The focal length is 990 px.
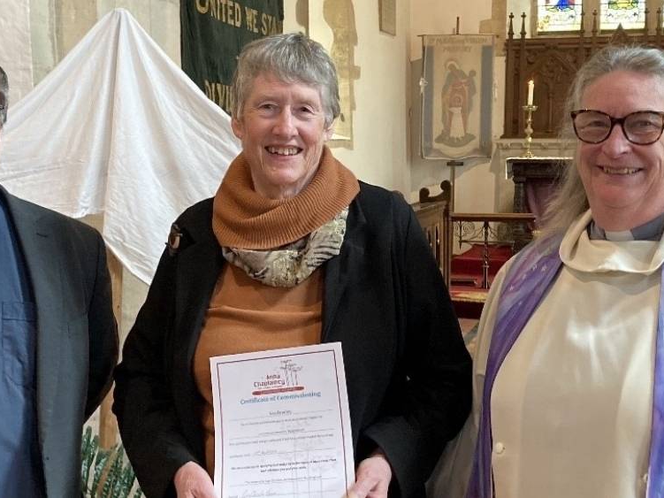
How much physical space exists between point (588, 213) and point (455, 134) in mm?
9542

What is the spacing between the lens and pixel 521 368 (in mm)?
1642

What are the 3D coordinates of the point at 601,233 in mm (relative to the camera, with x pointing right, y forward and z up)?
(451, 1674, 25)

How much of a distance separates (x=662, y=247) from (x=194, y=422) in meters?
0.83

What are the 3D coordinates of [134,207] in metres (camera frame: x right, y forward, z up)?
(-0.63, 3.12, 0.13)

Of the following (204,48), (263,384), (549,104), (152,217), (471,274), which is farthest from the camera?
(549,104)

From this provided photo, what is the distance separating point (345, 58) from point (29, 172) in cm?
584

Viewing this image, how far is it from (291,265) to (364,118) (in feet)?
25.7

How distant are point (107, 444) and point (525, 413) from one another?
2.12 m

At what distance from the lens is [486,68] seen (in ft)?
36.3

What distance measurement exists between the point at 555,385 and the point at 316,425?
1.29 ft

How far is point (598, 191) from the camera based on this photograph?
1607 millimetres

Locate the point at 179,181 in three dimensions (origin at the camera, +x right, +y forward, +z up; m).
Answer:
(-0.51, 3.25, 0.22)

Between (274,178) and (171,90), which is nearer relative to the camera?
(274,178)

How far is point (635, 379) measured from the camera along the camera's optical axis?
5.02ft

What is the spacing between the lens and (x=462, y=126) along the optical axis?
36.5 ft

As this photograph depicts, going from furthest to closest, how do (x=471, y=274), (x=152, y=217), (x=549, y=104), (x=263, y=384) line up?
(x=549, y=104) > (x=471, y=274) > (x=152, y=217) > (x=263, y=384)

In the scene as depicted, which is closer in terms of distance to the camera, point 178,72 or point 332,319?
point 332,319

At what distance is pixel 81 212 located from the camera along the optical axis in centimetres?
314

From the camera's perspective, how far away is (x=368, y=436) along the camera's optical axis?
168 centimetres

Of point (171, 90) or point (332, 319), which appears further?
point (171, 90)

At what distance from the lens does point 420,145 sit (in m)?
11.4

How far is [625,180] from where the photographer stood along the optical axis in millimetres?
1575
